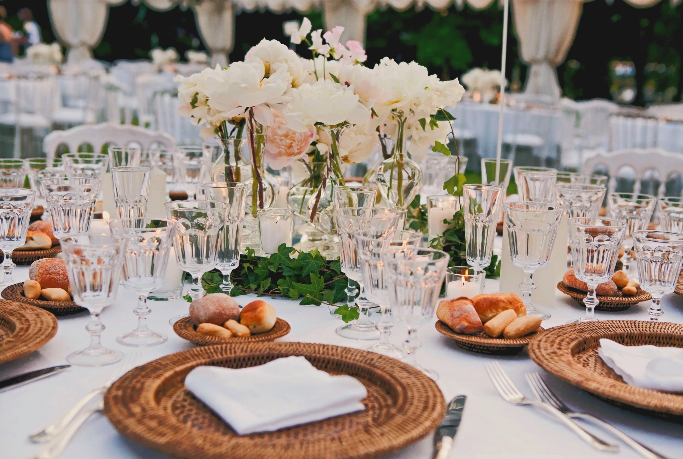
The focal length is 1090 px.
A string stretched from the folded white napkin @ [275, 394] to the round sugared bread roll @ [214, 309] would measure 0.7 ft.
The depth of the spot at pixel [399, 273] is 3.7 ft.
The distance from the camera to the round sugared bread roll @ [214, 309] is 4.1 ft.
